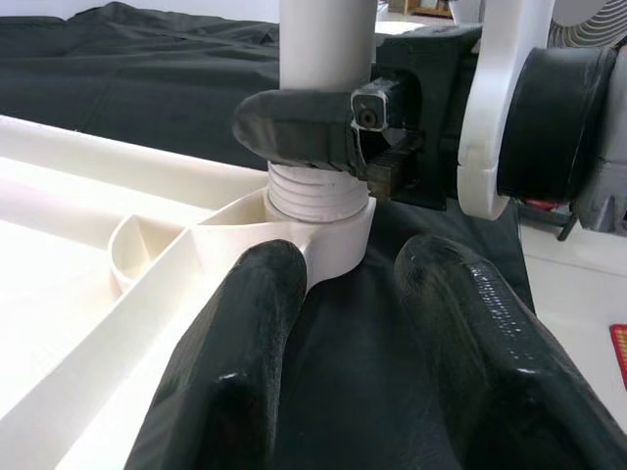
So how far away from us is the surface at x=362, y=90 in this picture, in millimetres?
115 millimetres or so.

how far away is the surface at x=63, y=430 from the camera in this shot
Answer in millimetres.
Roughly 115 millimetres.

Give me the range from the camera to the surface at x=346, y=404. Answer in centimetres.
Around 15 centimetres.

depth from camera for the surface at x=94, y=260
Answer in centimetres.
It's roughly 19 centimetres from the lens.

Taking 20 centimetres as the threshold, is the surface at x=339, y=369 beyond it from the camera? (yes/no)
no

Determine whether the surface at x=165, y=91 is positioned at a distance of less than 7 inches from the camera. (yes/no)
no

